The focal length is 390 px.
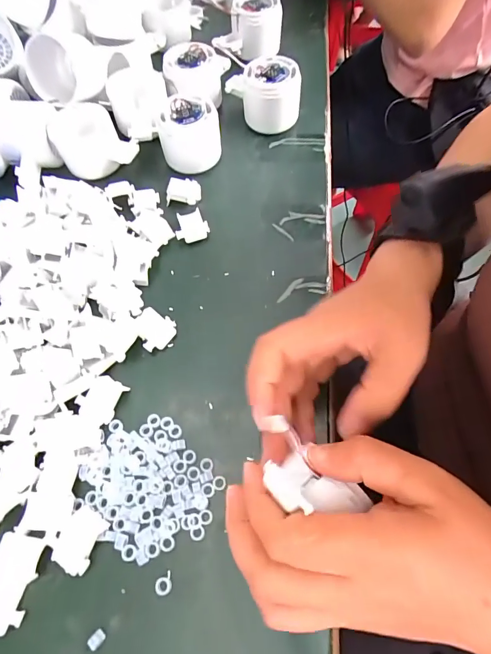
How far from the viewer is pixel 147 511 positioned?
249mm

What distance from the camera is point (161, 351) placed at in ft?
0.99

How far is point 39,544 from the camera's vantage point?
241mm

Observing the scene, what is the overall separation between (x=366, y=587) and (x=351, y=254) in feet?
4.27

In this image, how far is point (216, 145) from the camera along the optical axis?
1.273ft

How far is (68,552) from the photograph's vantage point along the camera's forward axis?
0.24 meters

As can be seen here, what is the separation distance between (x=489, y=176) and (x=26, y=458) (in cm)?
36.0

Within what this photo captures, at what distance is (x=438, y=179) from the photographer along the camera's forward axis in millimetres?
238

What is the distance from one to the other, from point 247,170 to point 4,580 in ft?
1.26

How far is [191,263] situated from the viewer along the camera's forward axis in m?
0.34

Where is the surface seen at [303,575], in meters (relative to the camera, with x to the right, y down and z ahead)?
(0.026, 0.109, 0.172)

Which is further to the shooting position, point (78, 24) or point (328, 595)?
point (78, 24)

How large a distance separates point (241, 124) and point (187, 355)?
0.926 ft

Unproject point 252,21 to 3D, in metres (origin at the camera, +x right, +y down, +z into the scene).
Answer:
(0.009, -0.353, 0.450)

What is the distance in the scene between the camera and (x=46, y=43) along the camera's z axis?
349 millimetres

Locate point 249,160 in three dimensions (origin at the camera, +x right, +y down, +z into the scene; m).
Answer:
(0.005, -0.173, 0.405)

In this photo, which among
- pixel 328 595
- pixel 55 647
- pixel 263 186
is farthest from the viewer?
pixel 263 186

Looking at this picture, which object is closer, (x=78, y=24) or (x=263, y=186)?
(x=263, y=186)

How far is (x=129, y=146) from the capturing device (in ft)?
1.25

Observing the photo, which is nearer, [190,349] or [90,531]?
[90,531]

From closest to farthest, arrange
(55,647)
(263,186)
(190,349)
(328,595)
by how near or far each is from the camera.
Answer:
(328,595) → (55,647) → (190,349) → (263,186)

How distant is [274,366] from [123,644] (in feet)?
0.59
